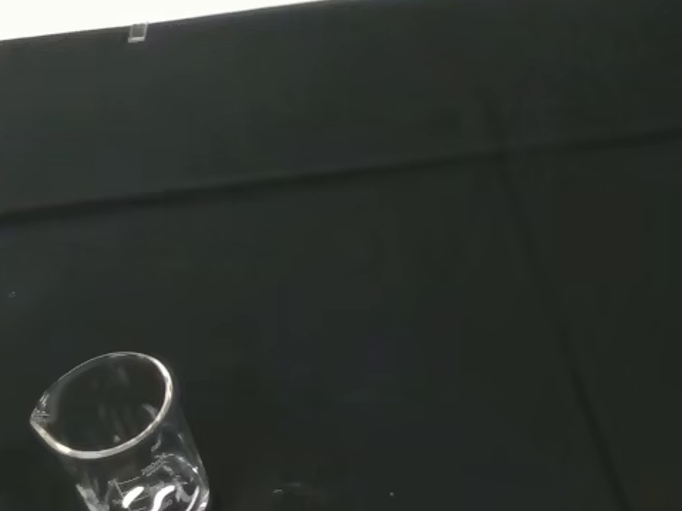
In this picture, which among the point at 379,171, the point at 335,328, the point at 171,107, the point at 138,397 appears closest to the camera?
the point at 138,397

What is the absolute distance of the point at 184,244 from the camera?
68.6 centimetres

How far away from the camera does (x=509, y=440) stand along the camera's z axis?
51.2 cm

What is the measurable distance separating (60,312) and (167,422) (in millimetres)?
237

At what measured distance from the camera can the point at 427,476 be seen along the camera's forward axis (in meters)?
0.50

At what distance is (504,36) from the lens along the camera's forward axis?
2.845 ft

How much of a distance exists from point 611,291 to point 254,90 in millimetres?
415

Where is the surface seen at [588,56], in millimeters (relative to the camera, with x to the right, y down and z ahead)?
(234, -189, 819)

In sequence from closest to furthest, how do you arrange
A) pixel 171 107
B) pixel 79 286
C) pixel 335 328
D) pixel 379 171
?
pixel 335 328 < pixel 79 286 < pixel 379 171 < pixel 171 107

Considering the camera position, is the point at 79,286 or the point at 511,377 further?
the point at 79,286

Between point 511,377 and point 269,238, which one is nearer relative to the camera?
point 511,377

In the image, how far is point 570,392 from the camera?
0.53 metres

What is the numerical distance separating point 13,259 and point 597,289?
0.45 meters

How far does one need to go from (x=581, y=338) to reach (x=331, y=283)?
18.1cm

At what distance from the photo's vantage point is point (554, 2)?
0.91 metres

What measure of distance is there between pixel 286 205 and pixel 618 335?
283mm

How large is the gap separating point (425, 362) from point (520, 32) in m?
0.44

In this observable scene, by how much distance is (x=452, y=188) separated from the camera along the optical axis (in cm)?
69.6

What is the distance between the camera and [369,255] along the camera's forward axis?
2.131 feet

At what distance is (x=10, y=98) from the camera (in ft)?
2.92

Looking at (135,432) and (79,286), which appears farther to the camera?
(79,286)

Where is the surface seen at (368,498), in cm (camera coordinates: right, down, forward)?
(1.5, 13.9, 49.6)

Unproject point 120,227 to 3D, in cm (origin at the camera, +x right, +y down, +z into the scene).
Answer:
(-17.8, -2.3, 71.2)
